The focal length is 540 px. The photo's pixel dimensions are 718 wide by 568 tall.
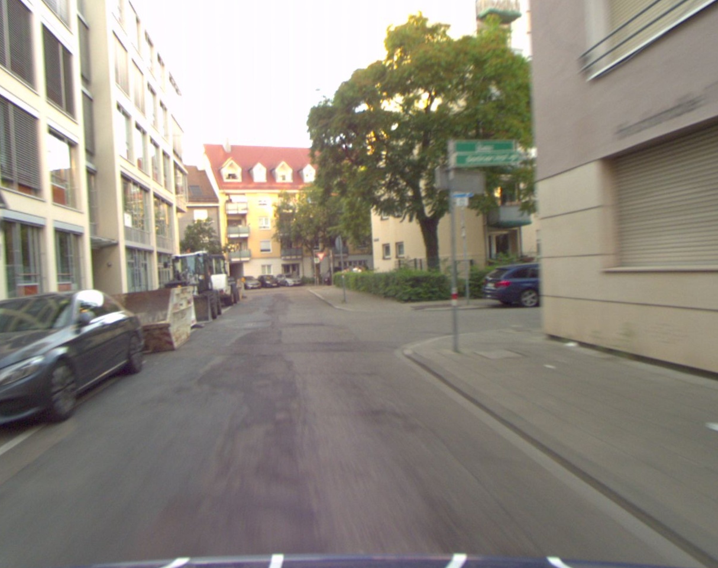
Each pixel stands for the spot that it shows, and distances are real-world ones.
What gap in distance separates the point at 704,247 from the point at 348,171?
2269 centimetres

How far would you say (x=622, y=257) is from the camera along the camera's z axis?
8.19 meters

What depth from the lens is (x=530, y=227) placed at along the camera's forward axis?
32116mm

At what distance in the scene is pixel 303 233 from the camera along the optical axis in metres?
63.2

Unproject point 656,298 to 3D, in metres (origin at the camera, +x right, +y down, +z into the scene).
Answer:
(3.47, 0.17, 7.13)

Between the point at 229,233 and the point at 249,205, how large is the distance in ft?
13.4

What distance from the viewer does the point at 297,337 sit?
1224 centimetres

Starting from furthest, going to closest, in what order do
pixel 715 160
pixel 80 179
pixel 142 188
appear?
pixel 142 188 > pixel 80 179 > pixel 715 160

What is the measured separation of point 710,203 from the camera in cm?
661

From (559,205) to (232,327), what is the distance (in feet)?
32.2

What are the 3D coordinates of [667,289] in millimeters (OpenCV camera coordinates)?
(3512, 71, 6985)

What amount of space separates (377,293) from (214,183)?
143ft

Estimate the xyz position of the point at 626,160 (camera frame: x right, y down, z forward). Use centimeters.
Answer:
(348, -166, 793)

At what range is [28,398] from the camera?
4747mm

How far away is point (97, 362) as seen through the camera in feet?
20.8

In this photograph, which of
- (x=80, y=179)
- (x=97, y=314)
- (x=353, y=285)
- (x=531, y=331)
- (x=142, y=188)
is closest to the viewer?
(x=97, y=314)

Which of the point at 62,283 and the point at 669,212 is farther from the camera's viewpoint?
the point at 62,283

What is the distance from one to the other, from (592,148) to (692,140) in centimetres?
160

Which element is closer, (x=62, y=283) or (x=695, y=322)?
(x=695, y=322)

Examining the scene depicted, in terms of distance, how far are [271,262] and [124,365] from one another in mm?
57959

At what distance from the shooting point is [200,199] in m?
60.9

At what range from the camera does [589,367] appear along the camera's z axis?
7.87 m

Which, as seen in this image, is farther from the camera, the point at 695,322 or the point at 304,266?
the point at 304,266
